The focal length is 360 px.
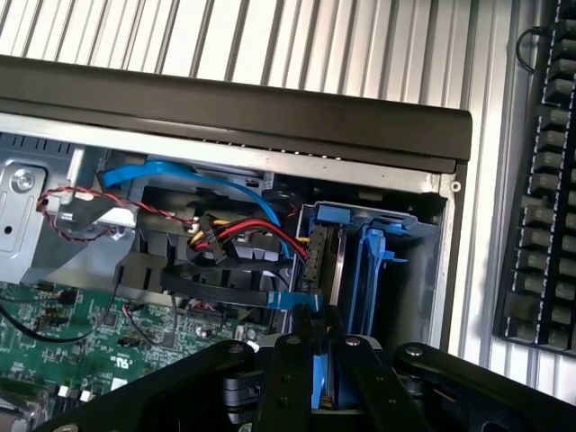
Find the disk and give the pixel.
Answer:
[325,373]

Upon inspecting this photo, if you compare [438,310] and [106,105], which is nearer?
[438,310]

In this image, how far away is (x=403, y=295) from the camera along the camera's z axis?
211 millimetres

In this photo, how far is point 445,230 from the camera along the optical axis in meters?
0.16

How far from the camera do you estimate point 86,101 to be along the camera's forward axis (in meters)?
0.19

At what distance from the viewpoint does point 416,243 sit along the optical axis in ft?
0.68

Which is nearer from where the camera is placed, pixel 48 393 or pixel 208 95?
pixel 208 95

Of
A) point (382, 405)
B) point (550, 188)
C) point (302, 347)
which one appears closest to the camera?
point (382, 405)

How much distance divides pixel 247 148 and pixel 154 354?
22.9 centimetres

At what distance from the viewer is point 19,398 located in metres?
0.32

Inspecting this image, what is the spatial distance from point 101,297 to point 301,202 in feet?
0.76

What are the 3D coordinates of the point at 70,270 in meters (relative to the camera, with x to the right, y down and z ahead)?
(-0.211, 0.049, 0.341)

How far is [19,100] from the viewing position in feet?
0.63

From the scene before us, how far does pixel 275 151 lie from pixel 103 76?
0.344 ft

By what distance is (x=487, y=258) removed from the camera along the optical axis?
0.32 m

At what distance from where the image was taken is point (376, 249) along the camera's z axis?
19.2 cm

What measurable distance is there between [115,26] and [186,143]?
0.31 metres

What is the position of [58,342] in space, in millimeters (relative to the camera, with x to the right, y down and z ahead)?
(-201, 107, 306)
